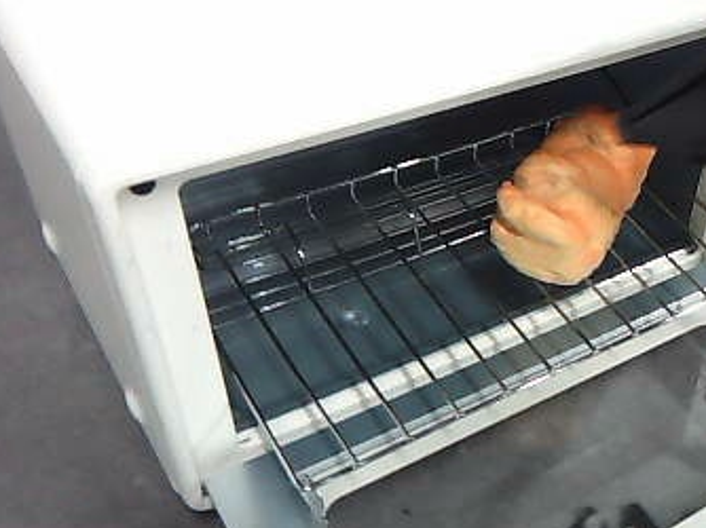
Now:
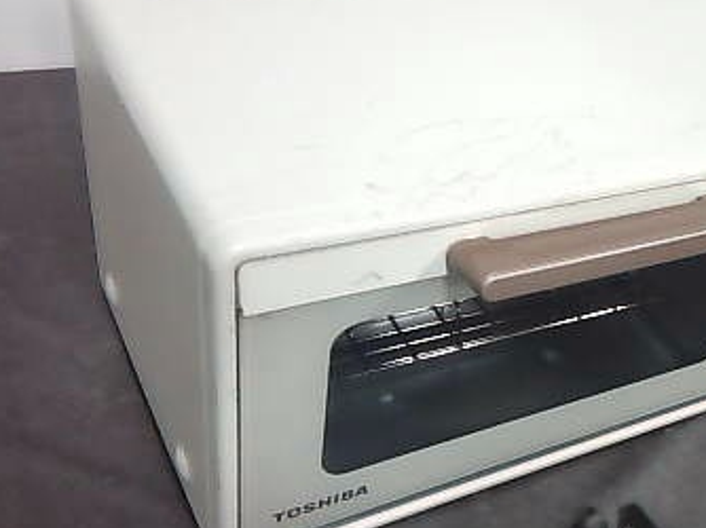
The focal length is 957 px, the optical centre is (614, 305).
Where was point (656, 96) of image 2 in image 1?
out of view
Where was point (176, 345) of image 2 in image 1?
[100, 287]
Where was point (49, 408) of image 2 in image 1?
[10, 367]
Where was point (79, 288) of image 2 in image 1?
[29, 243]
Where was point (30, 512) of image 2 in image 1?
[1, 472]
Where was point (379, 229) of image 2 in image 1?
[274, 138]
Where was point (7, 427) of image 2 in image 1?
out of view
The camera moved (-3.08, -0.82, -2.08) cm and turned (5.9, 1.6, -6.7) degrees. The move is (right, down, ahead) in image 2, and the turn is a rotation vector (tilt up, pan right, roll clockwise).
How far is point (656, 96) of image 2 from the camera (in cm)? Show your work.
Match in image 1: out of view, so can't triangulate
Depth ≈ 44.1 cm
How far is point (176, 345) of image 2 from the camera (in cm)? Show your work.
Match in image 1: (100, 287)
Lens distortion: small
With the camera's turn undone = (100, 287) rotated by (-5.9, -1.6, 6.7) degrees = (65, 323)
Shift in x = 65 − 176 = -111 px
Pixels from centre = 65 − 614 = -549 px
Depth = (focal length × move right − pixels from centre × move ahead) ÷ shift = (957 × (-3.08) − (-549) × (-2.08)) ÷ (-111) = (-2947.56 − 1141.92) ÷ (-111) = -4089.48 ÷ (-111) = 36.8 cm
